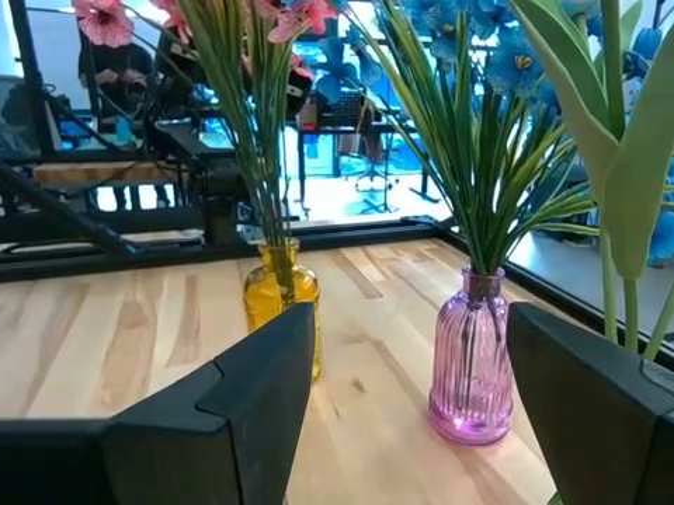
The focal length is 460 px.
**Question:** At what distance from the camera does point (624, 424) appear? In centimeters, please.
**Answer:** Point (624, 424) lies at roughly 6.2 centimeters from the camera.

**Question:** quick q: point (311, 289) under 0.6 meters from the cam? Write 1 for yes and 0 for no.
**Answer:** 1

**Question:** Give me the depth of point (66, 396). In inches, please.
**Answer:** Measured from the camera, point (66, 396) is 15.8 inches away.

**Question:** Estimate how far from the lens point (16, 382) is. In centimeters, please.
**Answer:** Point (16, 382) has a depth from the camera of 42.4 centimeters.

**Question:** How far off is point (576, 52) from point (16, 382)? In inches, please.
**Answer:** The direct distance between point (16, 382) and point (576, 52) works out to 19.3 inches.

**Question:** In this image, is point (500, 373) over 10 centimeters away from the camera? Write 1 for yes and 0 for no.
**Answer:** 1

